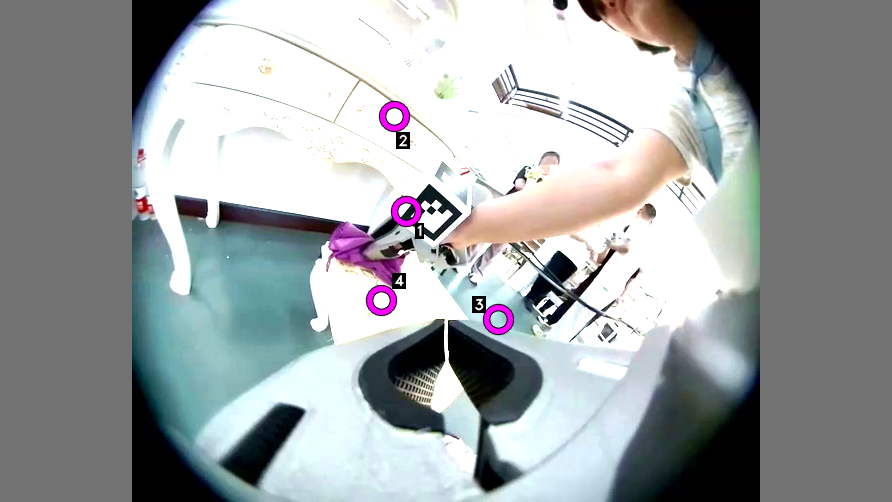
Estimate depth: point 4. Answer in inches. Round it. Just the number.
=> 9
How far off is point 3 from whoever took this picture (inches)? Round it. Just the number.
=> 50
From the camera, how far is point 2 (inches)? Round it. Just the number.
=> 12
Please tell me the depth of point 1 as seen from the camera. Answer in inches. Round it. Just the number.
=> 6
